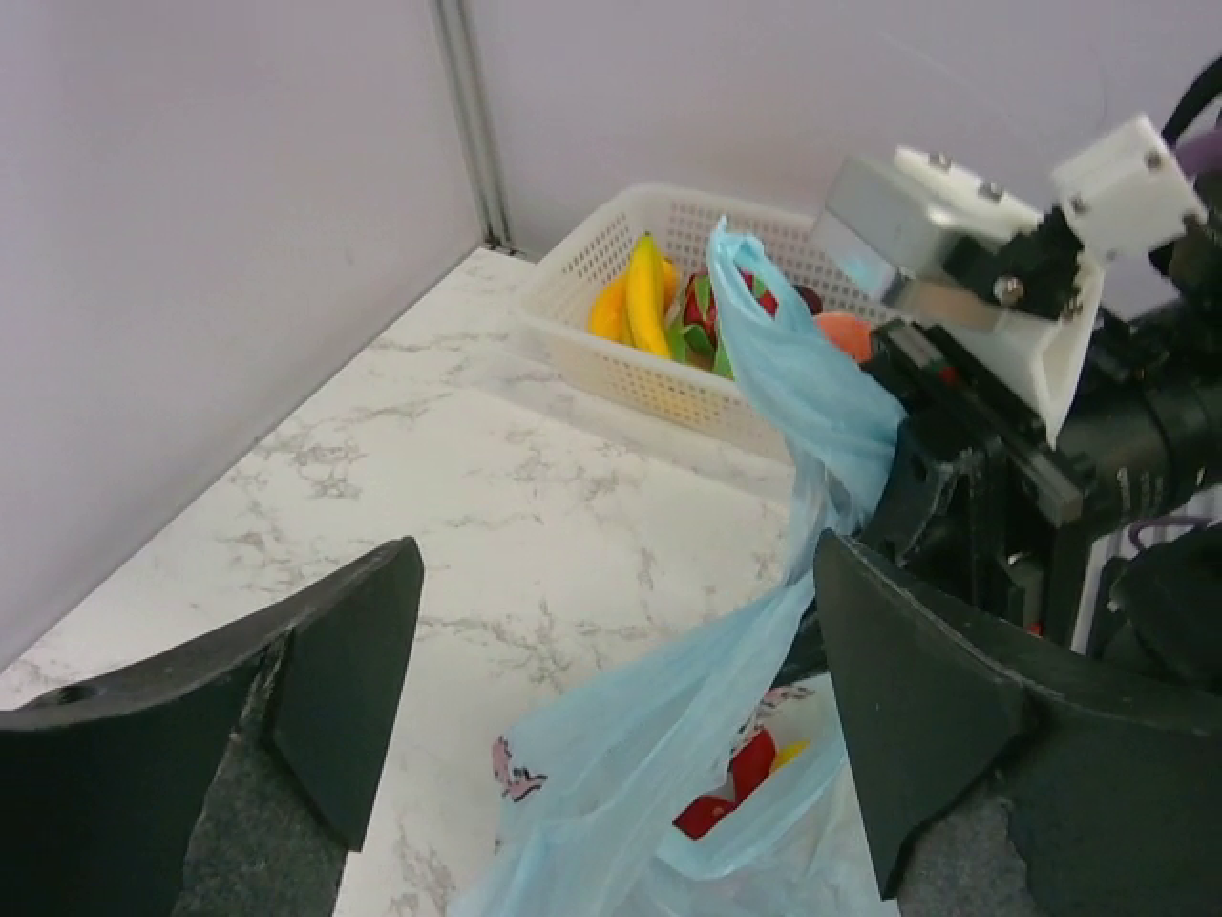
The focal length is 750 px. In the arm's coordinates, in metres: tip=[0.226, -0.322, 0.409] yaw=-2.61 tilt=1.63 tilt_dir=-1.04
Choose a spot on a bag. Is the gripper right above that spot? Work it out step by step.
Bag: at (600, 768)
Spot straight below the gripper: (644, 753)
Offset right in the picture ≈ -0.015 m
Offset up in the picture ≈ 0.001 m
Picture right, in the arm's axes = (cos(yaw), sin(yaw)) = (cos(-2.61), sin(-2.61)) = (-0.862, -0.507)
Picture up, in the arm's axes = (-sin(yaw), cos(yaw)) = (0.507, -0.862)
Move = offset right × picture right + offset up × picture up = -0.015 × (-0.862, -0.507) + 0.001 × (0.507, -0.862) = (0.013, 0.007) m
New position = tip + move = (0.226, -0.322) + (0.013, 0.007) = (0.239, -0.315) m
Distance to move = √(0.013² + 0.007²) = 0.015 m
Lined up (within 0.02 m)? 0.015 < 0.02, so yes
